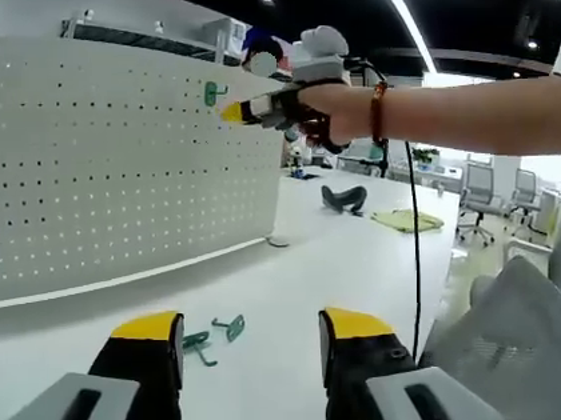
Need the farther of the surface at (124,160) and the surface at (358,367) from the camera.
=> In terms of distance to the camera, between the surface at (124,160) and the surface at (358,367) the larger belongs to the surface at (124,160).
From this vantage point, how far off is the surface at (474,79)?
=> The range from the camera to the surface at (474,79) is 4240 mm.
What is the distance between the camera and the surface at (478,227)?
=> The surface at (478,227) sits 3116 mm from the camera.
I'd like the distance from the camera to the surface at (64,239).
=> The z-distance from the camera to the surface at (64,239) is 313 mm.
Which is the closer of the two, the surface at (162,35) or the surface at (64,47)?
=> Weighing the surface at (162,35) against the surface at (64,47) for camera distance, the nearer is the surface at (64,47).
